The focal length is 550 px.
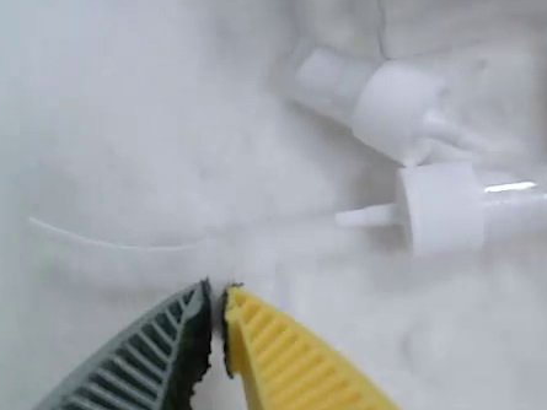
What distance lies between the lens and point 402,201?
15.1cm

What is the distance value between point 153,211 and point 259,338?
82mm

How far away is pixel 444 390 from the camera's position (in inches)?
5.74

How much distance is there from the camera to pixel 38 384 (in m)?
0.184

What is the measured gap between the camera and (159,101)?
0.625 ft

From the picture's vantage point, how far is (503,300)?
0.146 metres

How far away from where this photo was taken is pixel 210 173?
0.179 m

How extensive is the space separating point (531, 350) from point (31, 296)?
158 millimetres

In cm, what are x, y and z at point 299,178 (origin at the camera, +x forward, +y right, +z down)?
(16.9, 0.8, -0.8)

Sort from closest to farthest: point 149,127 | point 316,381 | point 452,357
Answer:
point 316,381
point 452,357
point 149,127

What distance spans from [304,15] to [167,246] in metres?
0.086

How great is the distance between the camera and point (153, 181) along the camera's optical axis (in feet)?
0.608

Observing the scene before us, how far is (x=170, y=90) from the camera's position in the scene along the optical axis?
0.190m

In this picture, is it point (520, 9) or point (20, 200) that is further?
point (20, 200)

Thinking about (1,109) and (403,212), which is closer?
(403,212)

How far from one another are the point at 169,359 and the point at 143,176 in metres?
0.094

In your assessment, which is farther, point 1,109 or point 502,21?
point 1,109

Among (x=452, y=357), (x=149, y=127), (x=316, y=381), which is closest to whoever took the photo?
(x=316, y=381)

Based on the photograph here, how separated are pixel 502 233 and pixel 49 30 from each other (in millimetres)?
178

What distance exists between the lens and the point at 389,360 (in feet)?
0.497

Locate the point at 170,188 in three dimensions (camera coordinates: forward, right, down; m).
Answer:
(0.183, -0.034, -0.005)

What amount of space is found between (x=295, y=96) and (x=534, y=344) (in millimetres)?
95

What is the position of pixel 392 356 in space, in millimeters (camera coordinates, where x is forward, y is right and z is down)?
(151, 32, 41)
